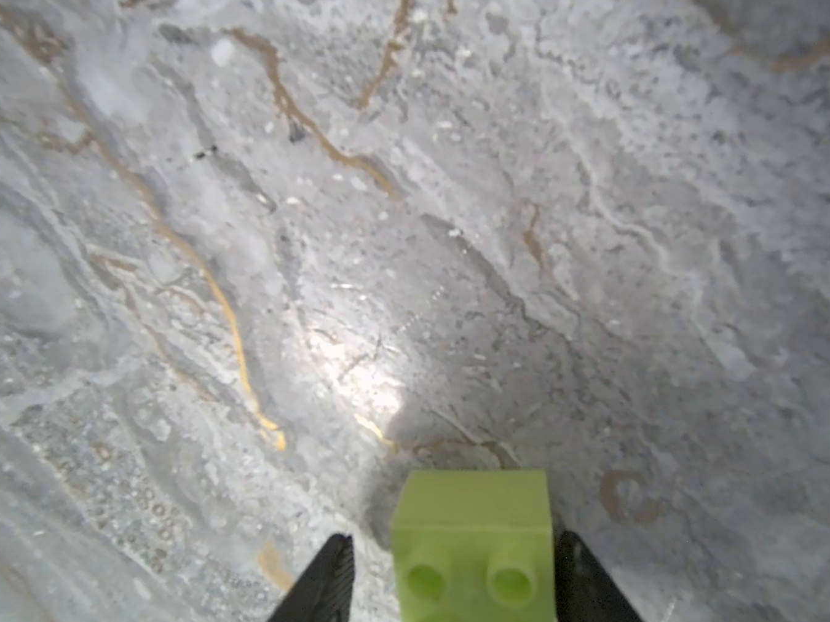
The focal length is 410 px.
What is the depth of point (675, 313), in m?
0.081
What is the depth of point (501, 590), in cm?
7.9
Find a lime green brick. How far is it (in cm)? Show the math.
Position in the image: (471, 522)
Edge pixels: (396, 577), (553, 572)
Size in pixels = √((553 - 396)² + (577 - 572)²) = 157 px
Real size ≈ 3.0 cm
Distance = focal length · real size / size in pixels = 410 · 3.0 / 157 = 7.8 cm
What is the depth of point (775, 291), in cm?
7.7
